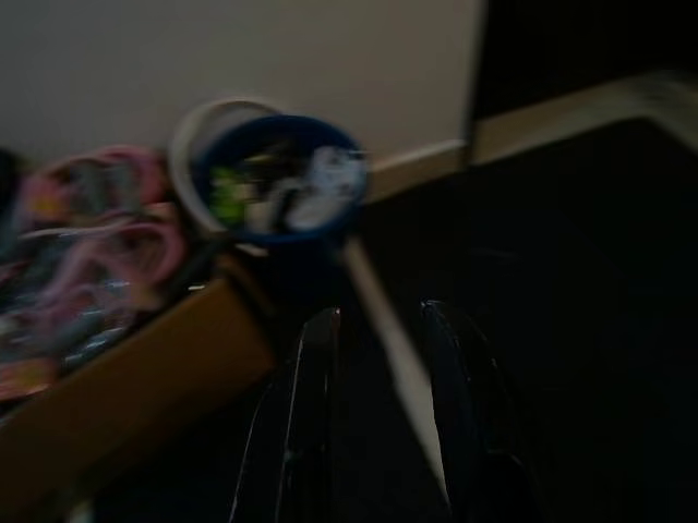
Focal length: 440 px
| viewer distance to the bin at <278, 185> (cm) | 78.6 |
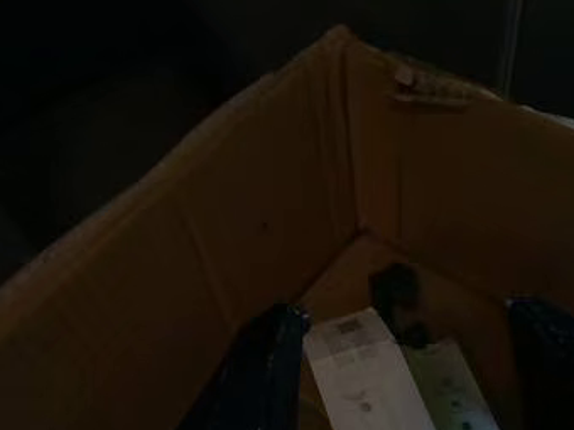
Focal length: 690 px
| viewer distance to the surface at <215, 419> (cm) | 7.8 |
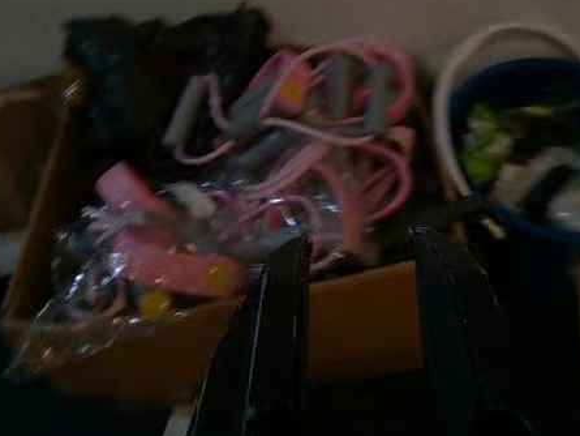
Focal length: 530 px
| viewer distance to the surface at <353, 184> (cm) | 61.7 |
